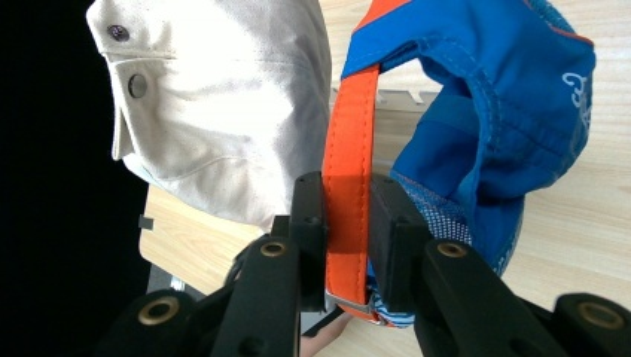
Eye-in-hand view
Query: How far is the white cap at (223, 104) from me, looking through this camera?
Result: The depth of the white cap at (223, 104) is 18.3 cm.
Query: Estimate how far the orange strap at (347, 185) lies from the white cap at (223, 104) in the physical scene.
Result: The 3D distance between the white cap at (223, 104) and the orange strap at (347, 185) comes to 11.0 cm.
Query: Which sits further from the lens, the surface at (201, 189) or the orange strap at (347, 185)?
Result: Of the orange strap at (347, 185) and the surface at (201, 189), the one farther from the camera is the surface at (201, 189).
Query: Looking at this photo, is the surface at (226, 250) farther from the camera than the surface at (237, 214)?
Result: yes
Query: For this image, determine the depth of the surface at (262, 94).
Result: The surface at (262, 94) is at a depth of 17.8 cm.
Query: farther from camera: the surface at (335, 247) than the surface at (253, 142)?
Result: no
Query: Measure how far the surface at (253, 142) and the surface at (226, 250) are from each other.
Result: Measured point to point, the surface at (253, 142) and the surface at (226, 250) are 33.7 cm apart.
